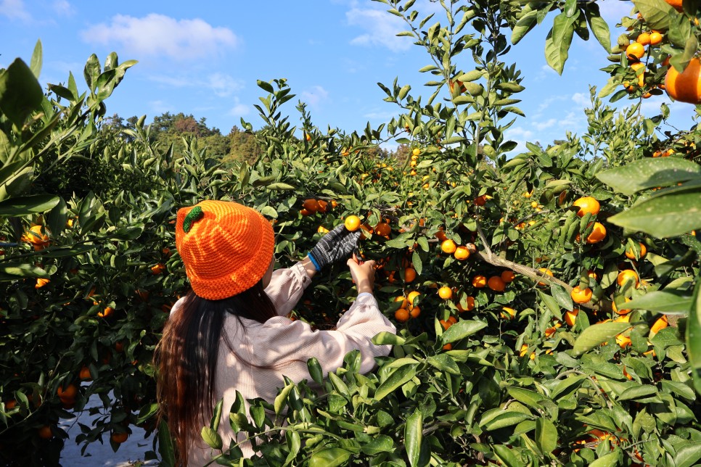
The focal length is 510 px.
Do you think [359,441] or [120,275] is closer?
[359,441]

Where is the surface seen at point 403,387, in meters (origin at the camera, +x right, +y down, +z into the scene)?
(0.11, 0.31, 1.04)

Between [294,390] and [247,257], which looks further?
[247,257]

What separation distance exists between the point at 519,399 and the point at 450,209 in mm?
1216

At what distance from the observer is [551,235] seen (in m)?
2.16

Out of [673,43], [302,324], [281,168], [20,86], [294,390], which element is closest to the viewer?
[20,86]

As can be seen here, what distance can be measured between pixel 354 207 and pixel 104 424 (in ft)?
4.31

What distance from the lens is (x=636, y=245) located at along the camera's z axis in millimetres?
1635

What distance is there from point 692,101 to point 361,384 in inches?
32.2

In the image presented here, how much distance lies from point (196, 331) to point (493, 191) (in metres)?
1.23

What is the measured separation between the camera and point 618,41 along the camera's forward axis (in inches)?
81.8

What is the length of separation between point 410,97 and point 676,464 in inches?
72.8

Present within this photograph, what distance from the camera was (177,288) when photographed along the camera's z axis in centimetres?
207

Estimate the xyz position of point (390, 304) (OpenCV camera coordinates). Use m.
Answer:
(0.17, 0.30, 2.16)

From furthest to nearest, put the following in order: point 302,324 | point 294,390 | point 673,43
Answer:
point 302,324 > point 294,390 > point 673,43

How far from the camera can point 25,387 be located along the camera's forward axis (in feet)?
6.33

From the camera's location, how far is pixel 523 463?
0.96m

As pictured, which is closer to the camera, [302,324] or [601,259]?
[302,324]

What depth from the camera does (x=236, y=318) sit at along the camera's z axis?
1.45m

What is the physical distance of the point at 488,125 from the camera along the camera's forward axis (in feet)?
5.92

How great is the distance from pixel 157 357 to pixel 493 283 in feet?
4.37

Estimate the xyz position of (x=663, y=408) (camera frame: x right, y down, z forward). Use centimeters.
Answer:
(69, 38, 113)

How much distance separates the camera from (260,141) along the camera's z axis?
9.96ft
